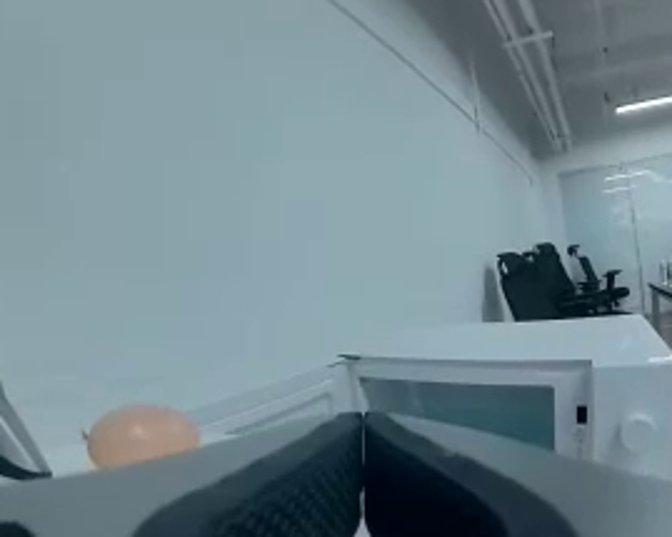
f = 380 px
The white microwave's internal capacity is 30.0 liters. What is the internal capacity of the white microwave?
The white microwave's internal capacity is 30.0 liters.
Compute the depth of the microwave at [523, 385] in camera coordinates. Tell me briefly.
Around 0.45 m.
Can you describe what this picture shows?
A dark gripper is in front of a white microwave and a rounded orange object near a plain pale wall, with black office chairs in the background.
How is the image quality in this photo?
The image is somewhat soft and blurry, with a cool bluish tint.
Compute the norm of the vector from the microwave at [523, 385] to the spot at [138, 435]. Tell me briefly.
Around 0.44 m, point to point.
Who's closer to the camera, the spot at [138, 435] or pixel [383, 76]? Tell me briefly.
Closer: the spot at [138, 435]
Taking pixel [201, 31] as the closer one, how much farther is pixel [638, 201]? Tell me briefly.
3.55 m, approximately.
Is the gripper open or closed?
It looks closed.
